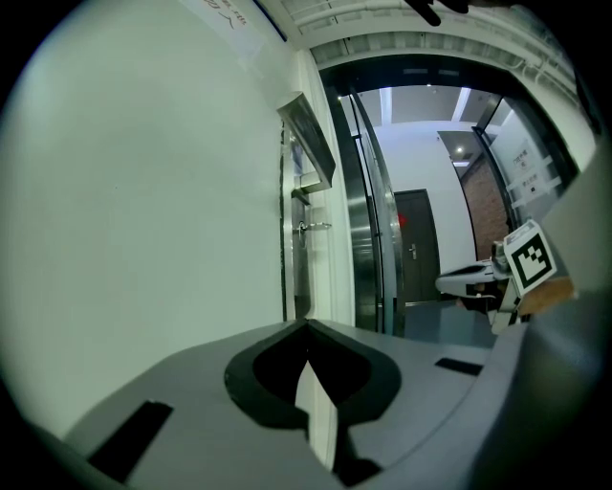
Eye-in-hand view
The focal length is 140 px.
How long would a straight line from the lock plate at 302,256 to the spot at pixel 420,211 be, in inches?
139.4 in

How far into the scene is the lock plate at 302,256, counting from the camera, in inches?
7.6 in

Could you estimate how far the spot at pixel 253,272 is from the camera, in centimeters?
12.5 cm

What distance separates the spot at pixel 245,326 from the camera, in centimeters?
10.7 cm

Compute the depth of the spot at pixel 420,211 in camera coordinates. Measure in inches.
102.3 in

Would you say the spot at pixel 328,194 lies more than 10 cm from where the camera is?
yes

